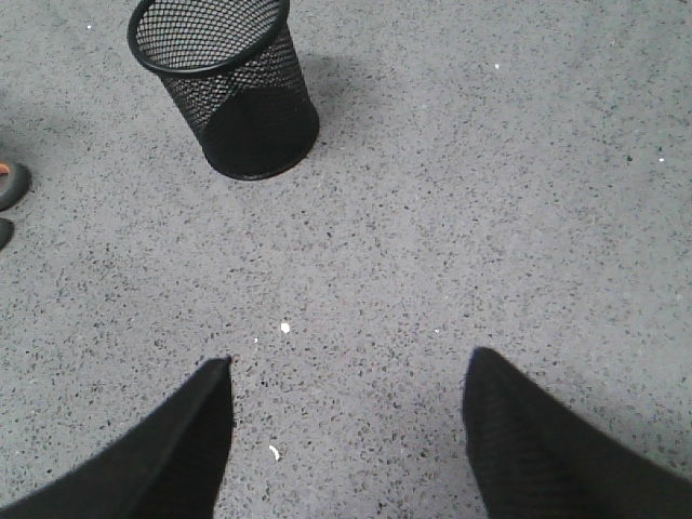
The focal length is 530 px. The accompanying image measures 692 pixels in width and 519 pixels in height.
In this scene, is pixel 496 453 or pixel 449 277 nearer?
pixel 496 453

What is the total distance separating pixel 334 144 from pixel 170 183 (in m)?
0.11

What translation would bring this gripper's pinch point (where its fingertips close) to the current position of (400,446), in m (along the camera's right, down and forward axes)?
(0.023, 0.063, 0.137)

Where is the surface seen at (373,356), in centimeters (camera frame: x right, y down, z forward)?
(1.2, 5.7, 27.7)

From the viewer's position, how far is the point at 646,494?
0.06 metres

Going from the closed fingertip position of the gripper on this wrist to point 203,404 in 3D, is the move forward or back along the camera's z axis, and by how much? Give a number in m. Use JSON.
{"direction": "back", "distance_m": 0.026}

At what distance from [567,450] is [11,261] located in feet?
1.20

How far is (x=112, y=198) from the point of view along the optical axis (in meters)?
0.36

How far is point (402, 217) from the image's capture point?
31.6 cm

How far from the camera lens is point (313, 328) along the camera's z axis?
290mm

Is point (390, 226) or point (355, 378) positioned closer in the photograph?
point (355, 378)

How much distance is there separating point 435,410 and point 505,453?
0.574 ft

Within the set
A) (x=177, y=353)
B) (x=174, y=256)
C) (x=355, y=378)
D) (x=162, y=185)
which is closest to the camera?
(x=355, y=378)

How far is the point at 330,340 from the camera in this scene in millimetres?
285

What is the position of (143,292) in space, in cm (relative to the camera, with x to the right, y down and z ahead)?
(-12.3, 2.6, 31.7)

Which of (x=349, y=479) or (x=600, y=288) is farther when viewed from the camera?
(x=600, y=288)

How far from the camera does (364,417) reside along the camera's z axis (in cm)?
26.3

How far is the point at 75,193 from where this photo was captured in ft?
1.20

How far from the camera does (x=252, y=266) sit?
315 millimetres

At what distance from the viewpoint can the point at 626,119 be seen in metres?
0.33

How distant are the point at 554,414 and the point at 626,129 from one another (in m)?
0.29

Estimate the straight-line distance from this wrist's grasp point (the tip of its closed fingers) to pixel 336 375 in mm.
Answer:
162

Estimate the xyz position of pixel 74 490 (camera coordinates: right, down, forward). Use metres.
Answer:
(-0.035, 0.031, 0.068)

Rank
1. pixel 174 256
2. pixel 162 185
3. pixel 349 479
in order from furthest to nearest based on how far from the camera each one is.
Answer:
pixel 162 185 → pixel 174 256 → pixel 349 479

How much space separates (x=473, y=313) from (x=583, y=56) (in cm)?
19.9

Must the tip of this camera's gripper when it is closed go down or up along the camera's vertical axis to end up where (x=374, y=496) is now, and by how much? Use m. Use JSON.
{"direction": "down", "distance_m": 0.083}

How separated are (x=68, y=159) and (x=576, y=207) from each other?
13.44 inches
